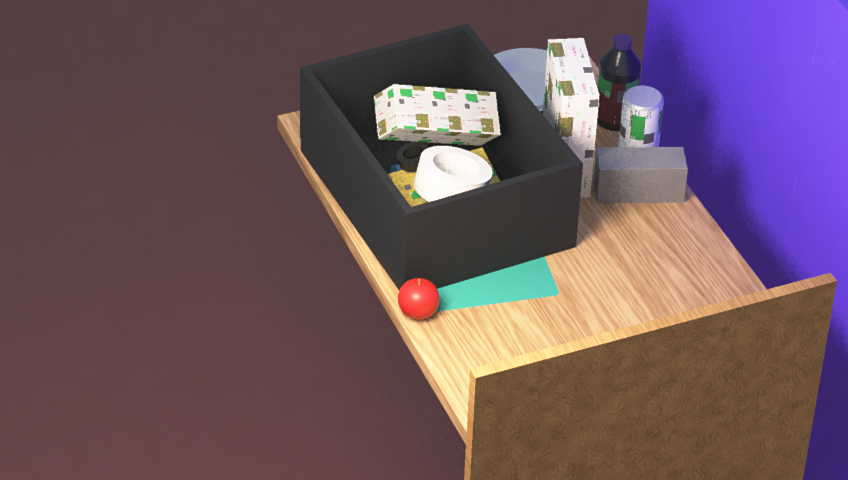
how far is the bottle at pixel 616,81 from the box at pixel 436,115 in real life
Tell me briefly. Just about 0.36 meters.
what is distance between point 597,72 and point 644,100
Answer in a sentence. It comes to 0.27 meters.
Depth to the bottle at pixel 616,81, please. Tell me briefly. Somewhere near 4.32 meters.
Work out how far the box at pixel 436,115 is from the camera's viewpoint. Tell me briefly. Somewhere near 4.13 meters.
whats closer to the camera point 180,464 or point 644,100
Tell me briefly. Point 644,100, it seems.
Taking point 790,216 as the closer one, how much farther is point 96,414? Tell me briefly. 0.85 meters.
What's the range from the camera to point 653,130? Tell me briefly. About 4.27 meters from the camera.
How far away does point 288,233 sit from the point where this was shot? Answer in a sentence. The camera is 5.53 meters from point 288,233.
